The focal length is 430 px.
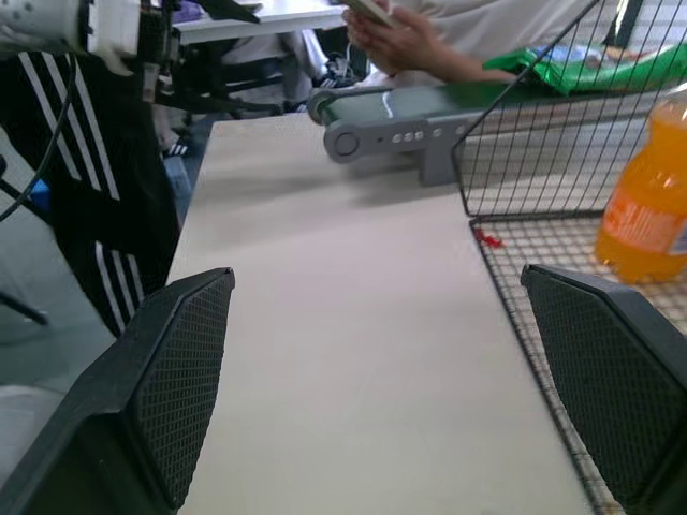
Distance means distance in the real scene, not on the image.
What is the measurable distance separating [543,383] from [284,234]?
0.755 feet

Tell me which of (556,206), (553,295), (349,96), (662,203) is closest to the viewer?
(553,295)

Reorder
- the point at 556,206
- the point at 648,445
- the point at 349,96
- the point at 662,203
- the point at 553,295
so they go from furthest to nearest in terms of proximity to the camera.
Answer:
the point at 349,96, the point at 556,206, the point at 662,203, the point at 553,295, the point at 648,445

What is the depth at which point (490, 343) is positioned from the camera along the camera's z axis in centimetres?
26.7

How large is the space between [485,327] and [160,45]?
0.32m

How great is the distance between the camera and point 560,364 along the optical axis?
86 mm

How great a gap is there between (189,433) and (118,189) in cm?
89.8

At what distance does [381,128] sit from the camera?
0.39m

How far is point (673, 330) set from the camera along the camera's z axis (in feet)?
0.22

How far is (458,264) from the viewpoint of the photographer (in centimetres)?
32.8

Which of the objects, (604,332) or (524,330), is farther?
(524,330)

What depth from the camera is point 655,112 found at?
27.2cm

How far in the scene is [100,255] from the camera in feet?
3.02

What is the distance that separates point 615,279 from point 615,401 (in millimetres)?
290

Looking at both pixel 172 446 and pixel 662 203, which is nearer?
pixel 172 446

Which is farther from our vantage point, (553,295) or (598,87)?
(598,87)

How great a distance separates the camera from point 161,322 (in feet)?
0.23

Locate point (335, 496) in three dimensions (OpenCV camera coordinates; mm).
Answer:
(-2, 114, 198)

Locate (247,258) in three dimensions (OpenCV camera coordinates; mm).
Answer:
(-76, 2, 349)

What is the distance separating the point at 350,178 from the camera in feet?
1.47

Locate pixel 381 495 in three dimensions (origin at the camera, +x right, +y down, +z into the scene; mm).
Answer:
(20, 114, 198)

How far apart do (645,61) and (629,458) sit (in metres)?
0.52

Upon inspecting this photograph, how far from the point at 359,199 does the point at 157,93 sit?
0.20m
